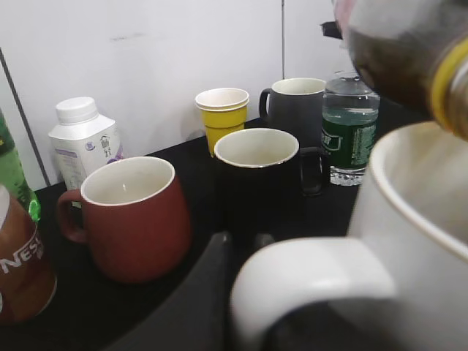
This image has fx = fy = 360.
In reality, the red mug at (134, 215) is 4.5 in wide.
